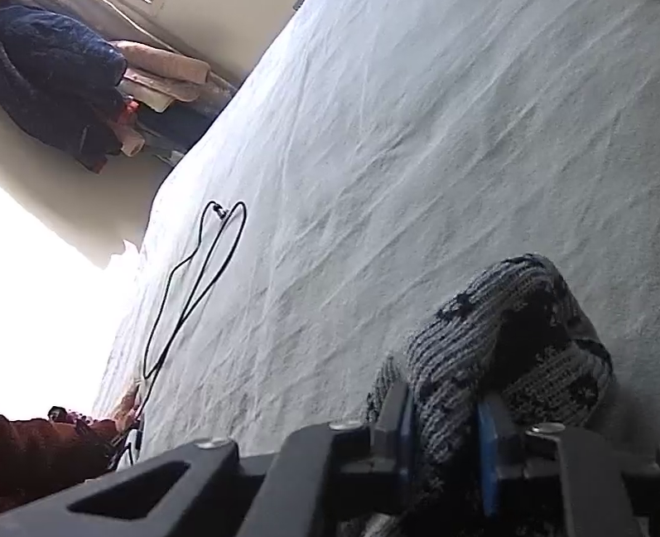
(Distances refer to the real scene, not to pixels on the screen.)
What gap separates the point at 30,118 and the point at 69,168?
1.002 ft

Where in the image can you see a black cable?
(194, 281)

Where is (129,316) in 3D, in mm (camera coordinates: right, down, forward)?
(-550, 132, 1618)

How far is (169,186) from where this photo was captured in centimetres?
189.5

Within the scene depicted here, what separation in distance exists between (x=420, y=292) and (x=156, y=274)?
1.17 meters

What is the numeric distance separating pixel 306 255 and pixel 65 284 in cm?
206.6

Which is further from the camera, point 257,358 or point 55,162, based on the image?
point 55,162

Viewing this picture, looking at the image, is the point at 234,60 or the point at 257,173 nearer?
the point at 257,173

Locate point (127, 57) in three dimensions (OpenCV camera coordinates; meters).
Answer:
(-0.943, -0.926, 2.565)

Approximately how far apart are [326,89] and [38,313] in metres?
1.84

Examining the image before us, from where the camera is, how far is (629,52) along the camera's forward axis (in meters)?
0.28

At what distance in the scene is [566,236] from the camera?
27.6 centimetres

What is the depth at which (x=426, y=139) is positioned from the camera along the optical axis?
0.47 meters

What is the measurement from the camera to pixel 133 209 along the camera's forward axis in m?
2.78

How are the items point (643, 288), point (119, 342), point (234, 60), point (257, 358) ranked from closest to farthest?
point (643, 288), point (257, 358), point (119, 342), point (234, 60)

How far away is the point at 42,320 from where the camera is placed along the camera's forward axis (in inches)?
86.47

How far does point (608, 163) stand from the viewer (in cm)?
26.8

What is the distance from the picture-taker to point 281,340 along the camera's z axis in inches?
21.40
